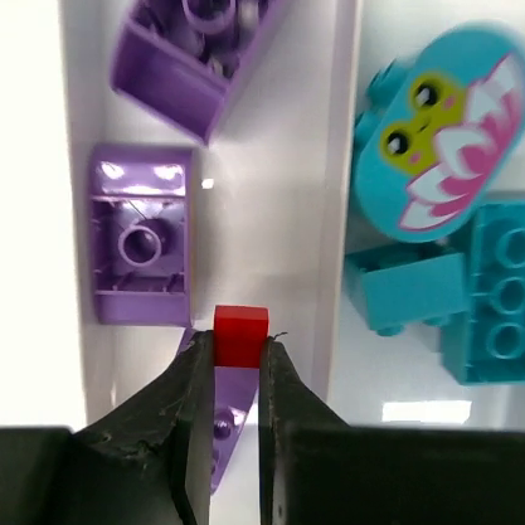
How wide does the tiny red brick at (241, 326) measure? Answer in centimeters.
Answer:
around 1.5 cm
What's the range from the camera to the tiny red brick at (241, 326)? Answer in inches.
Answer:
around 5.6 in
